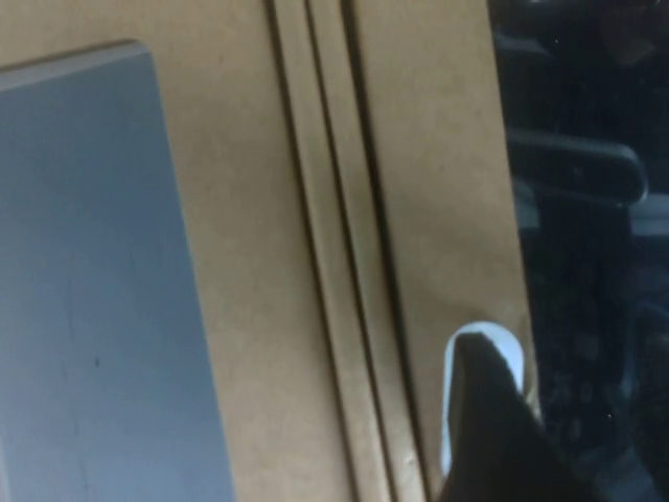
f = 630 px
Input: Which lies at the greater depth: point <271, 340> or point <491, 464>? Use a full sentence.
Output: Seen from the camera, of point <271, 340> and point <491, 464> the further one is point <271, 340>.
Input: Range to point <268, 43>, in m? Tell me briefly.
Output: The depth of point <268, 43> is 0.138 m.
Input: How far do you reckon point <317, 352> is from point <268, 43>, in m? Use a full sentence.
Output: In the real scene, point <317, 352> and point <268, 43> are separated by 0.069 m, point to point.
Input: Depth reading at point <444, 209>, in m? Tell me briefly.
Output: The z-distance from the camera to point <444, 209> is 0.138 m.
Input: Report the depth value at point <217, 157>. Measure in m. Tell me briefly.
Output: The depth at point <217, 157> is 0.140 m.
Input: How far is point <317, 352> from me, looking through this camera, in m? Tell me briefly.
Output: Looking through the camera, point <317, 352> is about 0.141 m away.
